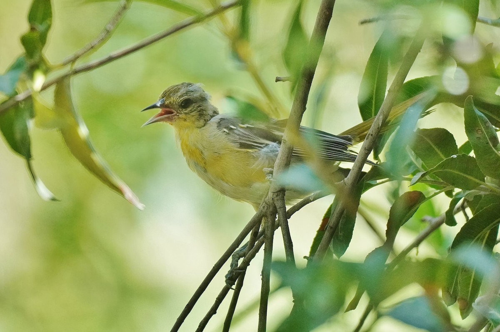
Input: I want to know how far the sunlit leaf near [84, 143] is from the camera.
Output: Around 41.1 centimeters.
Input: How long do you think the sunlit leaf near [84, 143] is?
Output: 7.7 centimeters or so.
